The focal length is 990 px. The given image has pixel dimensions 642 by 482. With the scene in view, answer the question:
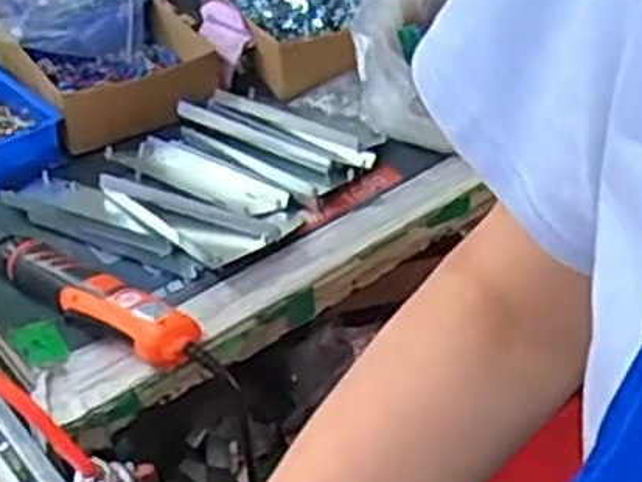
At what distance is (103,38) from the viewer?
106.1 centimetres

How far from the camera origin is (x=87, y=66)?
1070 millimetres

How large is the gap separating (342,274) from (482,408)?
0.46 m

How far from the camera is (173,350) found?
728 mm

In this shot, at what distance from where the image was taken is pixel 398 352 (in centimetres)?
39.0

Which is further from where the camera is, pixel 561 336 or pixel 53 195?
pixel 53 195

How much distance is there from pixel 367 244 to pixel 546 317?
0.46 m

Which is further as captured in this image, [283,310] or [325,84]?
[325,84]

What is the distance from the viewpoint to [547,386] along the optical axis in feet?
1.32

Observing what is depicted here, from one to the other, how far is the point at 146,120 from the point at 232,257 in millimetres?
258

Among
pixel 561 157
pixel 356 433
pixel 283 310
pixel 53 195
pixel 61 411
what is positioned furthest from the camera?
pixel 53 195

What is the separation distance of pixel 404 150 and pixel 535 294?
1.851 ft

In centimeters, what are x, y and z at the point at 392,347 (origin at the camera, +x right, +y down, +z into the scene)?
(2.8, 4.2, 39.2)

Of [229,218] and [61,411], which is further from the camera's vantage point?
[229,218]

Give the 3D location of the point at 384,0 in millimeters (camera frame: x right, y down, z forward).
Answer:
(65, -247, 1001)

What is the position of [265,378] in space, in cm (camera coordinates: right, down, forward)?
(-5.9, 14.6, 105.9)

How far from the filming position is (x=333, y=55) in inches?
40.98

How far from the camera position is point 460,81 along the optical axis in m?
0.34

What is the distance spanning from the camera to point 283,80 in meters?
1.03

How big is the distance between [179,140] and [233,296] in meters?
0.23

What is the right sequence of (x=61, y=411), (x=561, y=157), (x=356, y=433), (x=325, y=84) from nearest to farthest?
(x=561, y=157) → (x=356, y=433) → (x=61, y=411) → (x=325, y=84)

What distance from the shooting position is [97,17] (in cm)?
106.3

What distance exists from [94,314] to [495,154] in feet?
1.61
